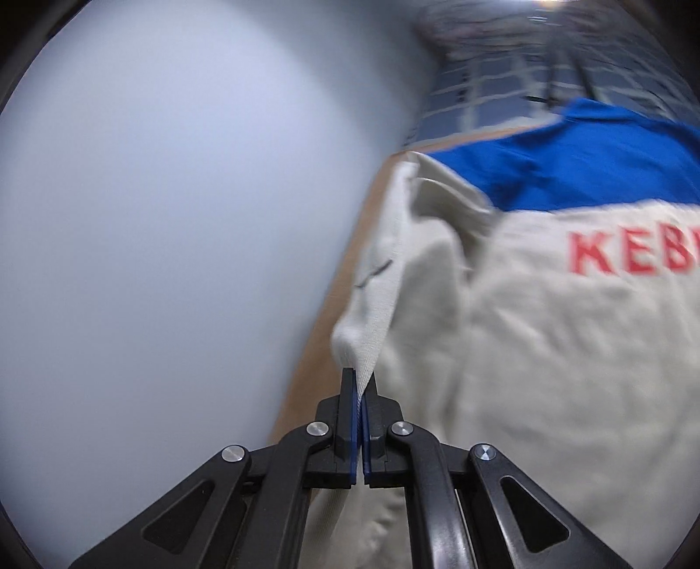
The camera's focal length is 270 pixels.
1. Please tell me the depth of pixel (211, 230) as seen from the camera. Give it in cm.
27 centimeters
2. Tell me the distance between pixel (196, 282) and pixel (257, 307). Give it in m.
0.09 meters
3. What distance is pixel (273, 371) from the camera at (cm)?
35 centimeters
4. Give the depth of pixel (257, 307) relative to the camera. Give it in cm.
32 centimeters
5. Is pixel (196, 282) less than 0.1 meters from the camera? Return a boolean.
false
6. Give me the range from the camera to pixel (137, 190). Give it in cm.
20 centimeters
